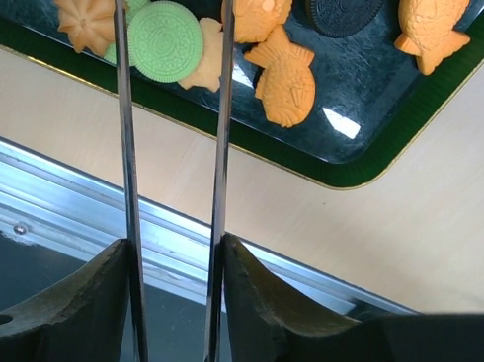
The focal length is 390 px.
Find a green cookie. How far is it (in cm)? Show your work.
Pixel: (165, 41)
Endpoints: (165, 0), (165, 82)
Size in the image = 82 - 0 = 82 px
Physical size ≈ 4.4 cm
Distance from the camera = focal length × physical size / size in the image = 390 × 4.4 / 82 = 20.9 cm
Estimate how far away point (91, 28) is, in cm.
21.6
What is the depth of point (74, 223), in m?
0.333
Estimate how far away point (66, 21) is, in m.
0.217
